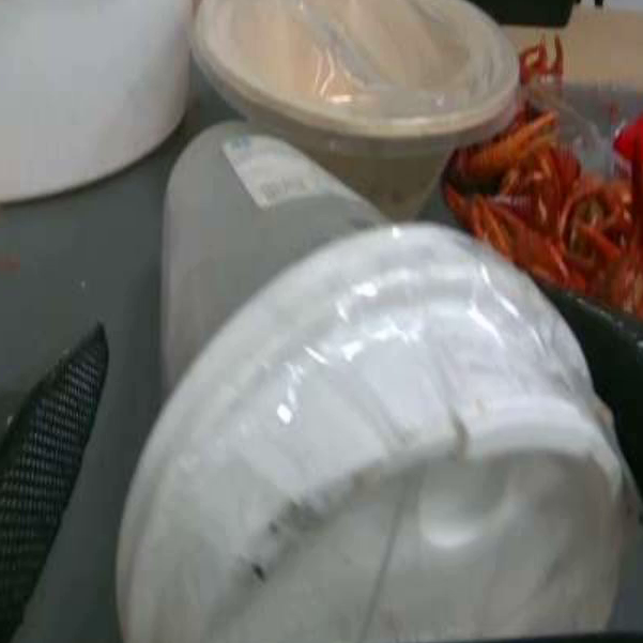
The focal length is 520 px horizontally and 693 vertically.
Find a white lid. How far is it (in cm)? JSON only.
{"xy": [361, 15], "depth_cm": 29.6}
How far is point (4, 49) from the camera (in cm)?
22.3
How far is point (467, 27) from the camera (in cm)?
26.1
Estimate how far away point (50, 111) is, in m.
0.248
